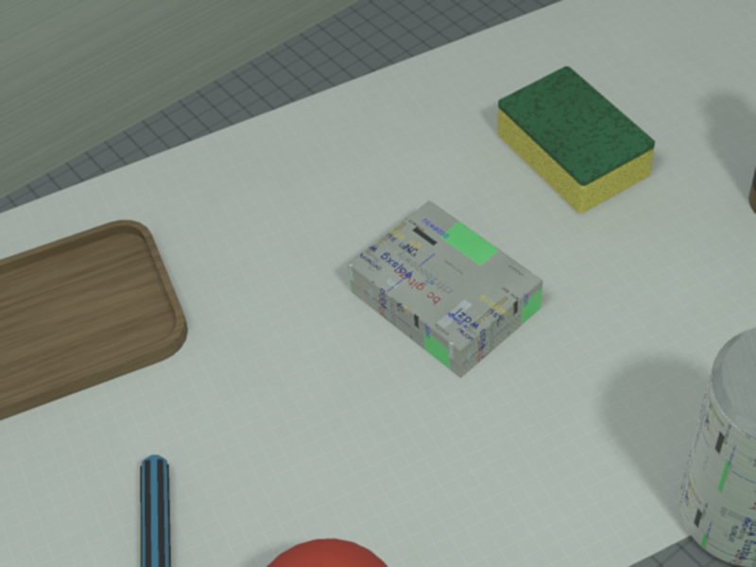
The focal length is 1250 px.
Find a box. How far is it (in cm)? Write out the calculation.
Location: (445, 287)
Opposite edges: (384, 236), (508, 335)
Size in pixels = √((508 - 384)² + (335 - 236)²) = 159 px
Real size ≈ 9.4 cm
Distance = focal length · real size / size in pixels = 1250 · 9.4 / 159 = 73.9 cm
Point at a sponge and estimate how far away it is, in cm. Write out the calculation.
Location: (575, 139)
Opposite edges: (524, 87), (628, 188)
Size in pixels = √((628 - 524)² + (188 - 87)²) = 145 px
Real size ≈ 9.4 cm
Distance = focal length · real size / size in pixels = 1250 · 9.4 / 145 = 81.0 cm
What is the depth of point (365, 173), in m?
0.812
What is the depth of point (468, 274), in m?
0.718
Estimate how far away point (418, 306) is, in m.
0.706
